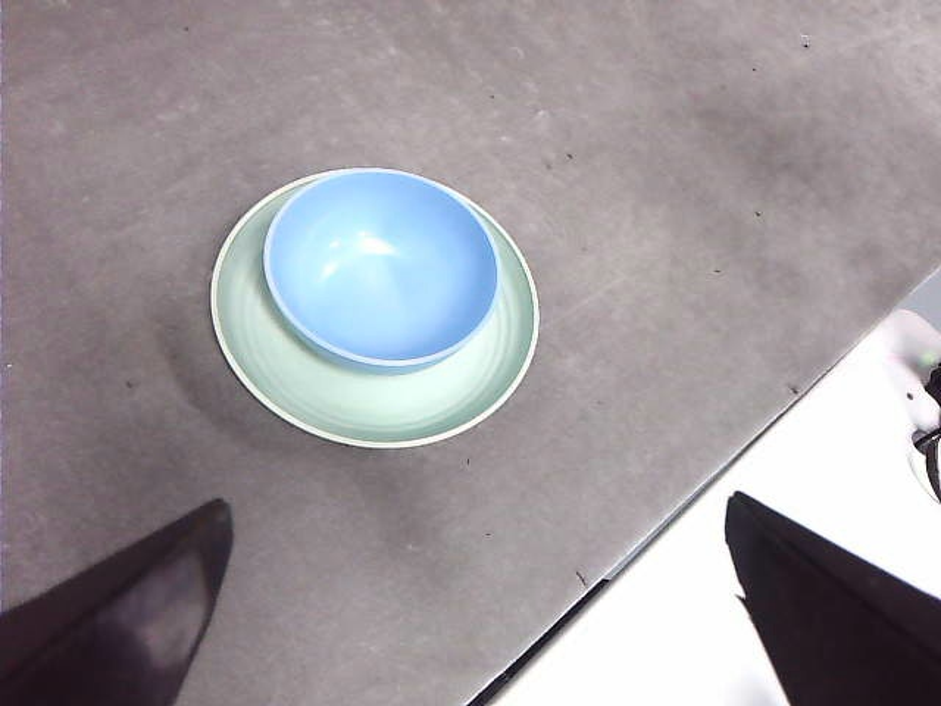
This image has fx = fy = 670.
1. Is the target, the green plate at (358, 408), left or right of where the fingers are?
Left.
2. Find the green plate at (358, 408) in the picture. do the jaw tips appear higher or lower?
Lower.
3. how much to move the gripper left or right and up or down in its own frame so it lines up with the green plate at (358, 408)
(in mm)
Left 74 millimeters; down 98 millimeters.
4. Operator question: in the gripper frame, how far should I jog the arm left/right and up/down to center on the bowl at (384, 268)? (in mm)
Left 66 millimeters; down 31 millimeters.
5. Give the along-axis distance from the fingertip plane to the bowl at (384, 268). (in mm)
330 millimeters.
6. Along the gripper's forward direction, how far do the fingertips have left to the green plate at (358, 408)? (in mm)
254 millimeters.
